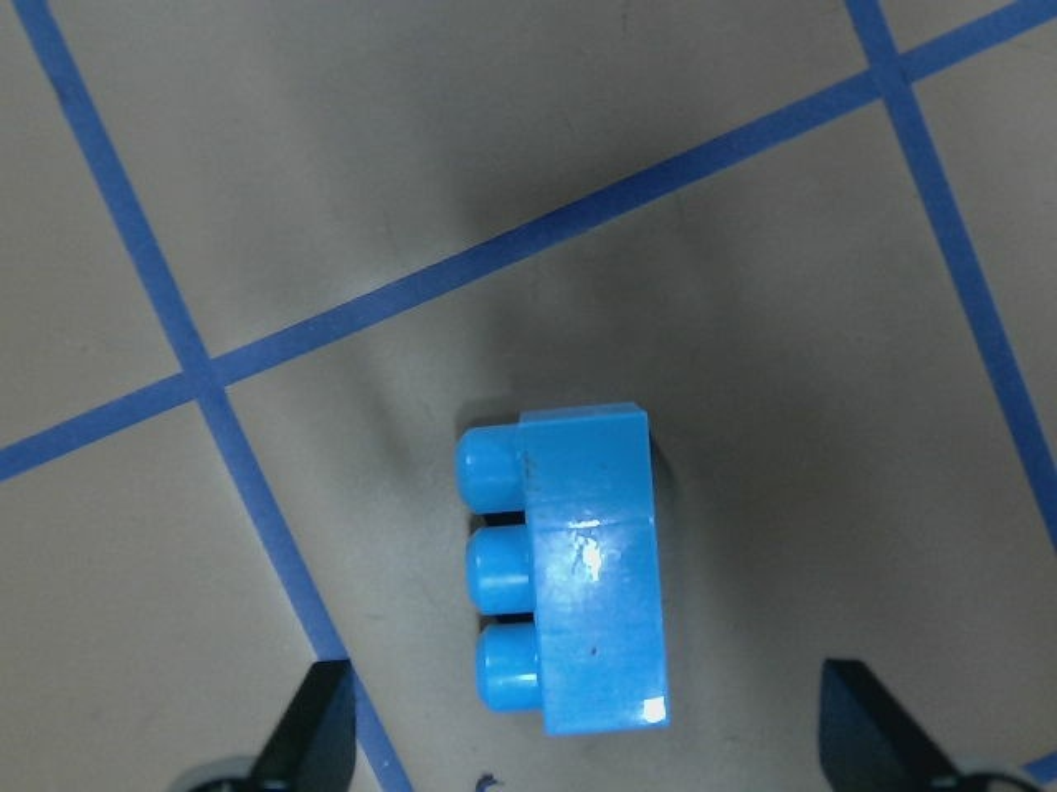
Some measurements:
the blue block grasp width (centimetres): 5.6
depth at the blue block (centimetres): 22.1
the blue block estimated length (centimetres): 9.5
